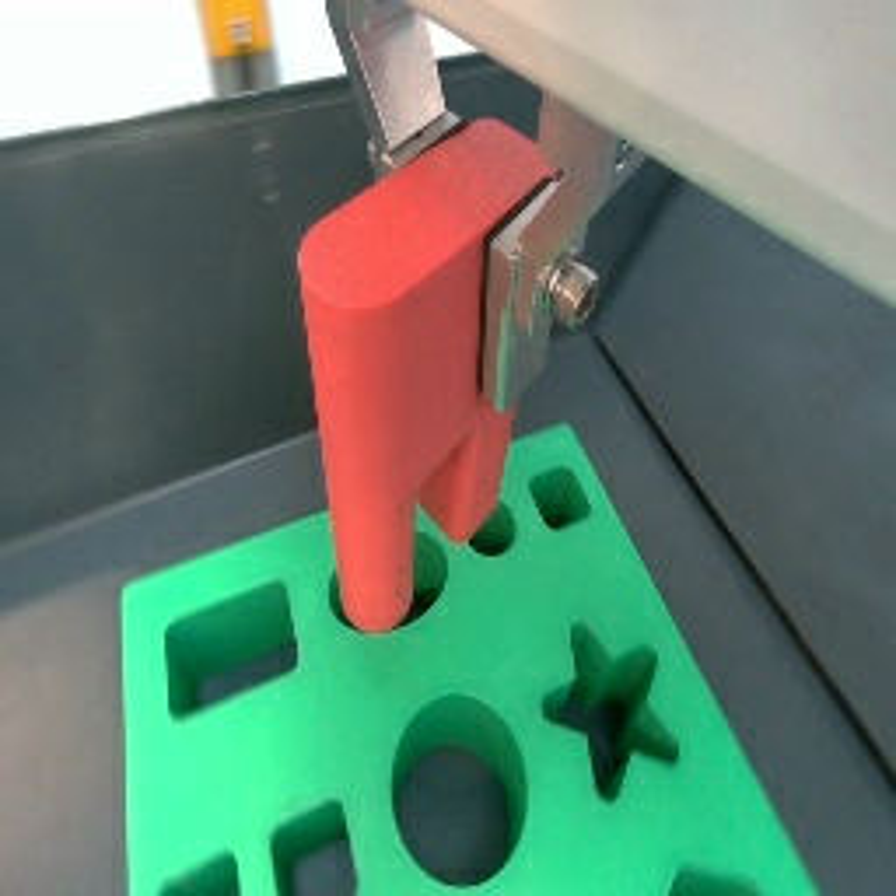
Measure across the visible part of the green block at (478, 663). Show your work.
Actual span ≈ 24.4 cm
Endpoints: (124, 663), (694, 663)
Apparent span = 694 - 124 = 570 px
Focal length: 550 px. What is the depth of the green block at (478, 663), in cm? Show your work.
Distance = focal length · actual span / apparent span = 550 · 24.4 / 570 = 23.5 cm
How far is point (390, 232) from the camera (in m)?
0.111
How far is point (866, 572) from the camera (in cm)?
28.0
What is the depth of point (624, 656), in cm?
24.2
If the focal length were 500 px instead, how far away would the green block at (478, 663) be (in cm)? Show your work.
Distance = focal length · actual span / apparent span = 500 · 24.4 / 570 = 21.4 cm
